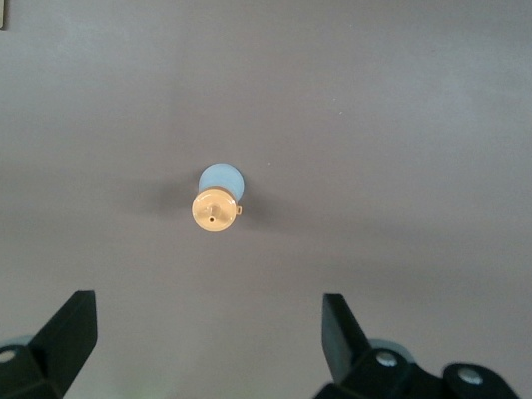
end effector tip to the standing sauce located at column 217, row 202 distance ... 11.5 inches
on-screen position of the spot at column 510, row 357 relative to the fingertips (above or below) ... below
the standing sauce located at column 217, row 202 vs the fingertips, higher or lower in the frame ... higher
